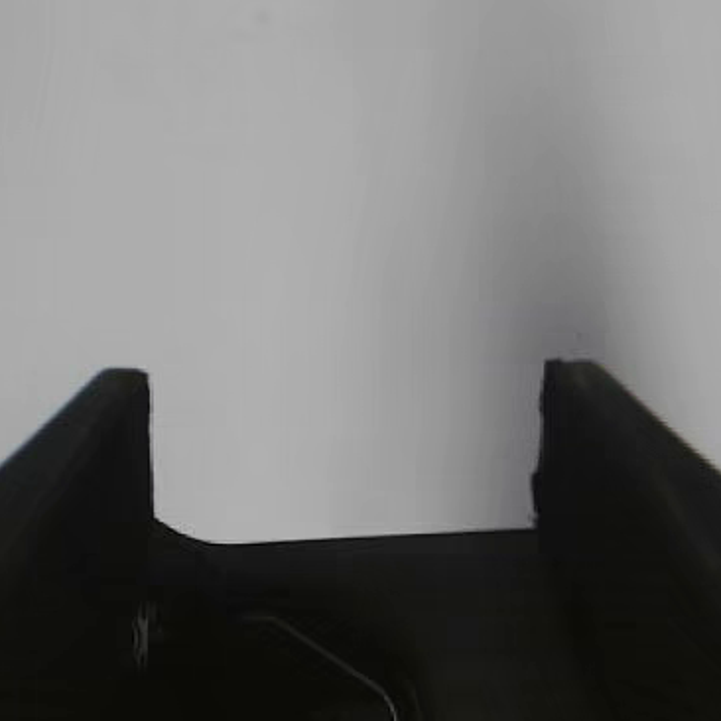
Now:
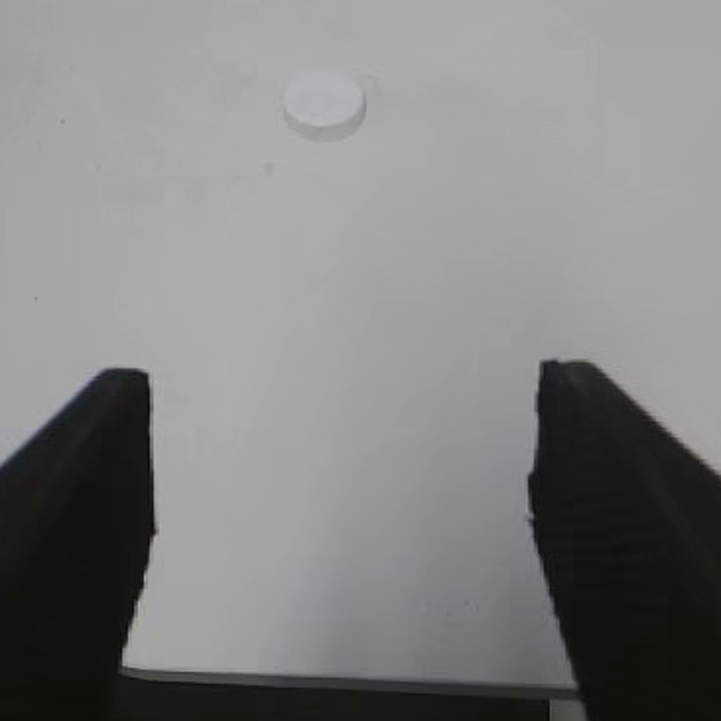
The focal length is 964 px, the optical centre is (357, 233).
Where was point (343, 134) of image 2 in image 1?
out of view
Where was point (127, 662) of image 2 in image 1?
[202, 539]
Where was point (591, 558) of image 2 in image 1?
on the gripper
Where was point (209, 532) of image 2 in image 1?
[260, 419]
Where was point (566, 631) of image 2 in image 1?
on the gripper
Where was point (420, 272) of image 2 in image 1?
[432, 130]
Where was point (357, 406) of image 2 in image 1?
[381, 284]
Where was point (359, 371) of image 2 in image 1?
[380, 246]
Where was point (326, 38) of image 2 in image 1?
out of view
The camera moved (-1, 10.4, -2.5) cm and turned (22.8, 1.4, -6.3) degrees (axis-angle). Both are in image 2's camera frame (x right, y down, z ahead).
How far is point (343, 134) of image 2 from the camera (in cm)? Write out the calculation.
Match in image 1: out of view, so can't triangulate
Estimated depth: about 46.6 cm
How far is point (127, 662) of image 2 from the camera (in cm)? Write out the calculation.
Match in image 1: (202, 539)
Lens distortion: small
Corrected for the turn = (202, 539) rotated by (-22.8, -1.4, 6.3) degrees = (70, 1028)
Parallax in y = 1028 - 662 = 366 px
Pixels from centre = 1028 - 233 = 795 px
Depth = (focal length * move down - pixels from centre * move ahead) / parallax = (964 * 10.4 - 795 * (-2.5)) / 366 = (10025.6 - (-1987.5)) / 366 = 12013.1 / 366 = 32.8 cm
